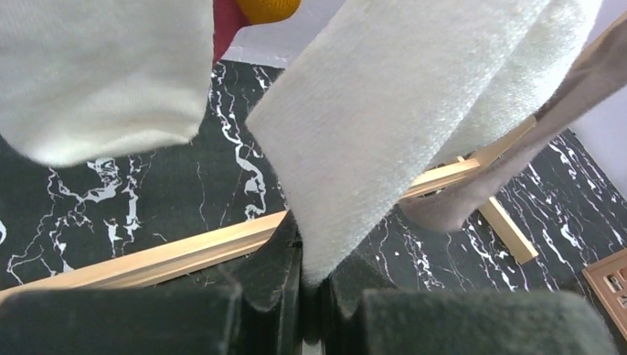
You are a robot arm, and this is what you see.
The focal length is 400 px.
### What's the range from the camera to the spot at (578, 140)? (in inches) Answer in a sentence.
Seen from the camera, the spot at (578, 140) lies at a depth of 31.1 inches.

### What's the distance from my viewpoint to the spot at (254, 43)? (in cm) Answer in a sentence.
The estimated depth of the spot at (254, 43) from the camera is 52.7 centimetres.

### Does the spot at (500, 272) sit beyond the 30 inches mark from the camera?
nope

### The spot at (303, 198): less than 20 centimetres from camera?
yep

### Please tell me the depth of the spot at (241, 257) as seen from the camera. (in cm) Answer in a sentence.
The spot at (241, 257) sits 35.6 centimetres from the camera.

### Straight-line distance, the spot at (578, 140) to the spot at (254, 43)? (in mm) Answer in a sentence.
distance from the spot at (578, 140) to the spot at (254, 43) is roughly 680 millimetres

